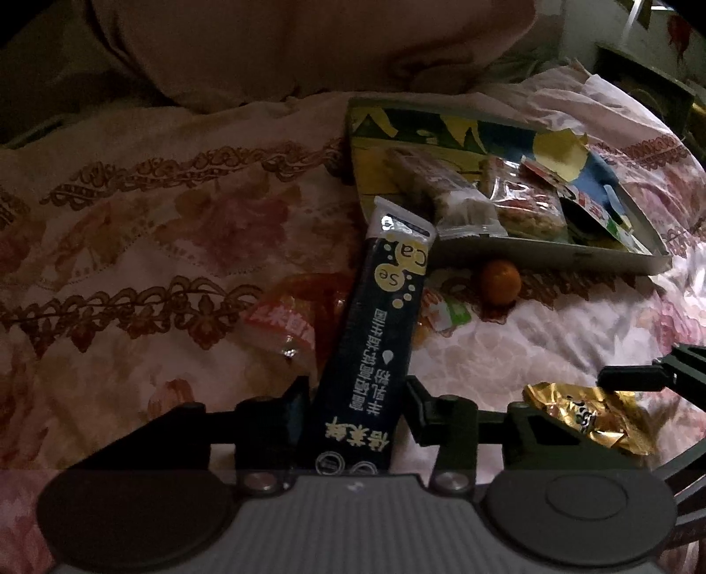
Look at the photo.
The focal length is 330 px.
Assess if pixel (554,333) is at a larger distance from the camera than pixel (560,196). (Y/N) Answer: N
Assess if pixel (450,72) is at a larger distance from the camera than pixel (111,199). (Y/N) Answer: Y
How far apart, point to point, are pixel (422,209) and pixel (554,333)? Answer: 13.3 centimetres
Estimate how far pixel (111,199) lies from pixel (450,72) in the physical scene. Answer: 62.7 centimetres
